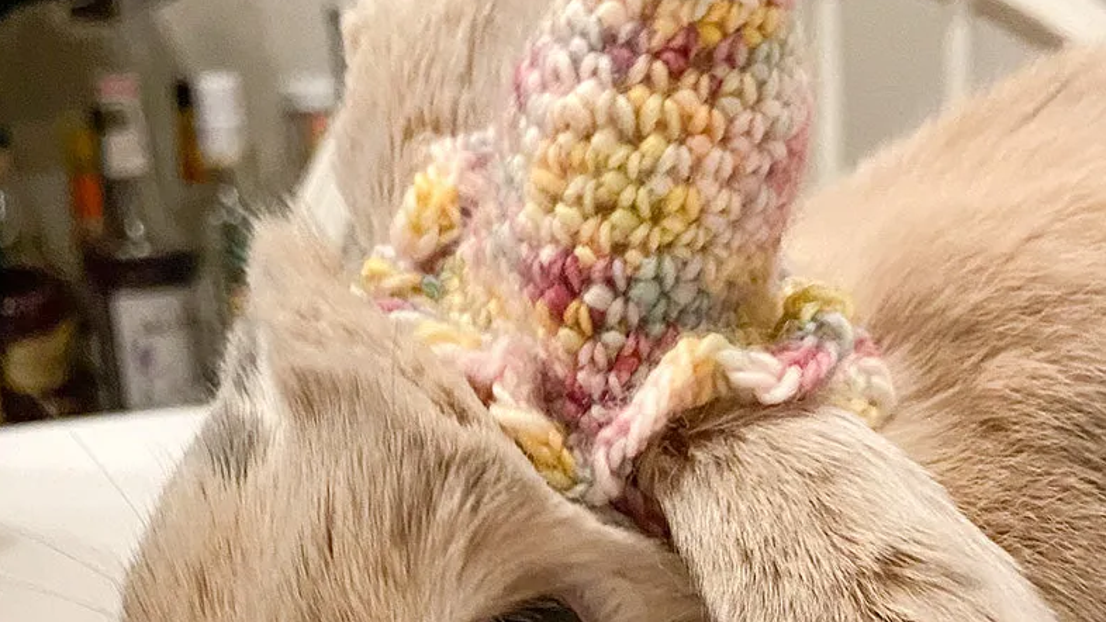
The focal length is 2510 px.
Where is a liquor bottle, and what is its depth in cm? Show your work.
Pixel: (141, 266)
Edge pixels: (114, 73), (161, 404)
Size in pixels = √((161 − 114)² + (404 − 73)²) = 334 px
True size ≈ 21.7 cm
Depth = focal length × true size ÷ size in pixels = 2510 × 21.7 ÷ 334 = 163.1 cm
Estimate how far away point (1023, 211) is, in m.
0.73
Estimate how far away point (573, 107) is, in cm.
59.5
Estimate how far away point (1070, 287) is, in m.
0.71
